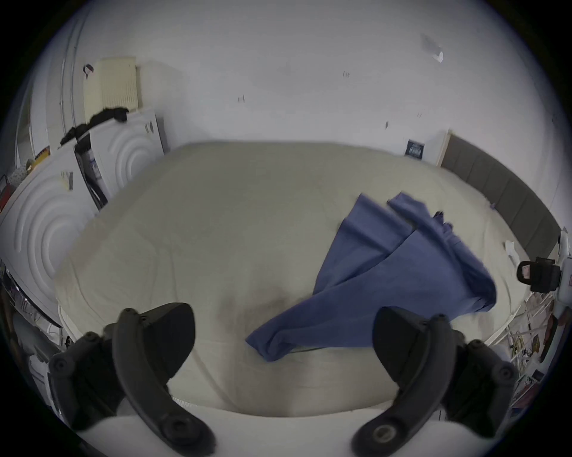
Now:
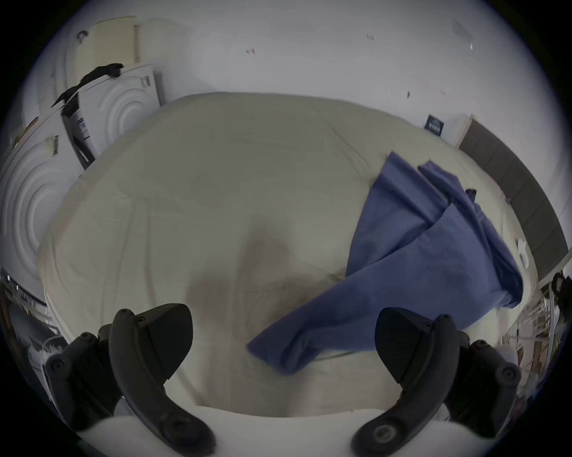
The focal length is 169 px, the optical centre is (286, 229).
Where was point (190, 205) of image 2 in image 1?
[204, 252]
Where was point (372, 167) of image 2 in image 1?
[341, 210]
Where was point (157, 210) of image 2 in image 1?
[178, 254]
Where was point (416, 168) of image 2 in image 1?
[385, 203]
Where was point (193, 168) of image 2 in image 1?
[203, 221]
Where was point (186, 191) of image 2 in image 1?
[200, 240]
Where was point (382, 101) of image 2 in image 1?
[363, 136]
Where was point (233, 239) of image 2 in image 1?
[236, 275]
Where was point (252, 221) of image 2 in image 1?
[248, 263]
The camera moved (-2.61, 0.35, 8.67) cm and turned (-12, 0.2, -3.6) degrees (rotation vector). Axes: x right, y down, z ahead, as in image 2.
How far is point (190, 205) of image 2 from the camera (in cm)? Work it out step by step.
Match in image 1: (204, 252)
Lens distortion: too large to triangulate
Depth by eye ≈ 19.2 cm
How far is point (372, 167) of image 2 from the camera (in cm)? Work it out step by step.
Match in image 1: (341, 210)
Lens distortion: too large to triangulate
Depth by eye ≈ 26.9 cm
